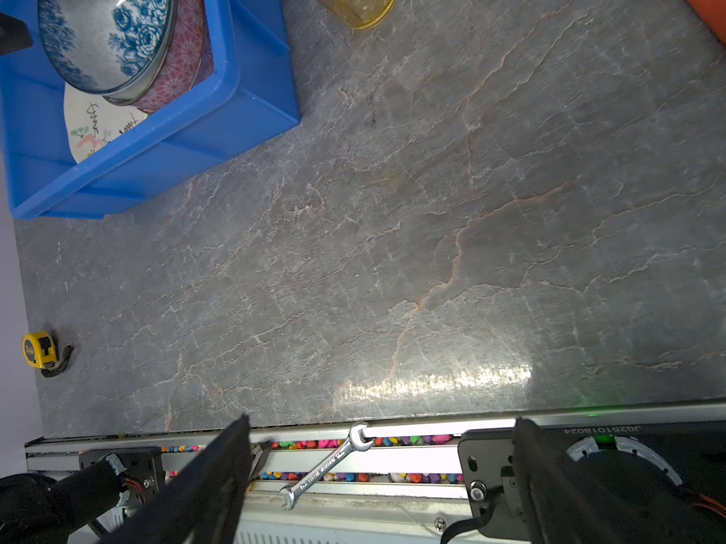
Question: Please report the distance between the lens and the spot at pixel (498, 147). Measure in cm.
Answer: approximately 22.0 cm

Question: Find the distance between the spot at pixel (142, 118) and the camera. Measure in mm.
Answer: approximately 355 mm

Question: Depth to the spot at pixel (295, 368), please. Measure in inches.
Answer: approximately 12.6 in

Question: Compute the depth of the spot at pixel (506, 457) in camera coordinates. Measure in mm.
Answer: approximately 219 mm

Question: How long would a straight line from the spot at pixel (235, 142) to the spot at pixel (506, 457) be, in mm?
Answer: approximately 348 mm

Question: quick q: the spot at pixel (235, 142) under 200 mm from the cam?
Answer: no

